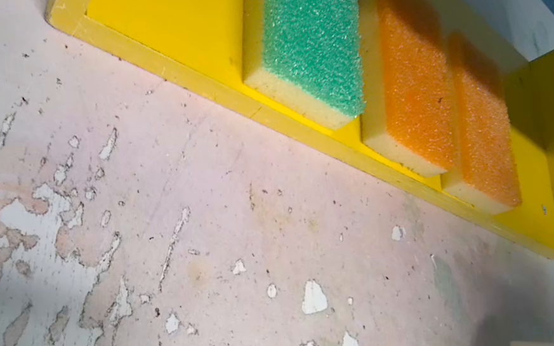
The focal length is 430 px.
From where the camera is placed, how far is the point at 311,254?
25.2 centimetres

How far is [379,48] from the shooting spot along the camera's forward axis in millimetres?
314

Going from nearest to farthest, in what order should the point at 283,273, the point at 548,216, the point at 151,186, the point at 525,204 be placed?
the point at 151,186 → the point at 283,273 → the point at 525,204 → the point at 548,216

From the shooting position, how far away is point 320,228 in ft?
0.872

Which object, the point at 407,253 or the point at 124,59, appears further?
the point at 407,253

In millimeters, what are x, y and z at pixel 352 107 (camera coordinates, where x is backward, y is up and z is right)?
(-264, 29, 36)

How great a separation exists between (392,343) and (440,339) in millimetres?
58

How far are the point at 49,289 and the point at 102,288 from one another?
22mm

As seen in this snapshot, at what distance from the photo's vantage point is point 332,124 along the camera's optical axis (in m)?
0.274

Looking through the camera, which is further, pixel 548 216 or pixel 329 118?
pixel 548 216

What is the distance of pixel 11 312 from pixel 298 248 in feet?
0.517

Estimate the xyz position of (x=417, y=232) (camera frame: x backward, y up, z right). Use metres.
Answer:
(-0.343, -0.043, 0.094)

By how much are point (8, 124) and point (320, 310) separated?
180 mm

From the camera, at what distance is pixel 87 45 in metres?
0.190

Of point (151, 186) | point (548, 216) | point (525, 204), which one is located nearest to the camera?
point (151, 186)

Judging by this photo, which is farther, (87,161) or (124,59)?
(124,59)

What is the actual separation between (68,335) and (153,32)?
13.1 cm

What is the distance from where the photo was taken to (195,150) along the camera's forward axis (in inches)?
8.46

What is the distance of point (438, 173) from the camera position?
33.6 cm

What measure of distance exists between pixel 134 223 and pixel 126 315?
38 millimetres

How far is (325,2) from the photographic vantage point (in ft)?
0.893

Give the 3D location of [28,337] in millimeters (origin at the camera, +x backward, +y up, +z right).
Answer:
(-127, -52, -86)

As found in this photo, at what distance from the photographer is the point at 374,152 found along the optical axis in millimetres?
306
